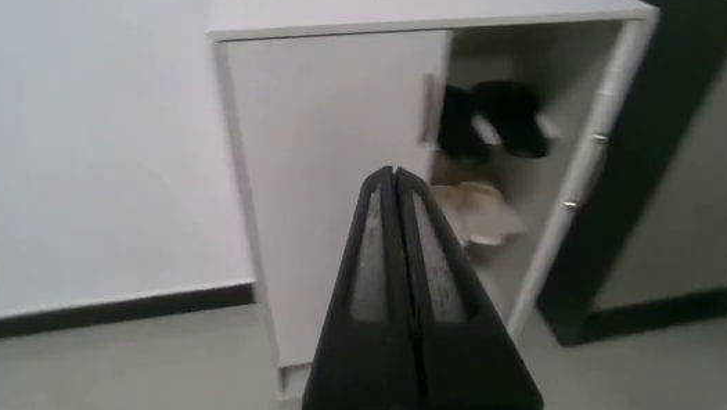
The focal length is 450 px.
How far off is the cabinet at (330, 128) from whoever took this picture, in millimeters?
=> About 543 millimeters.
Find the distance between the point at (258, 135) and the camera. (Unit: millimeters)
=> Estimated at 521 millimeters.
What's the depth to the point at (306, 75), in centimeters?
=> About 49.2 centimeters from the camera.
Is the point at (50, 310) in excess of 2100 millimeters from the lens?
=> no
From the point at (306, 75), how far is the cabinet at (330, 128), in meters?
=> About 0.074 meters, straight-line.
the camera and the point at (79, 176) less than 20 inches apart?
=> no
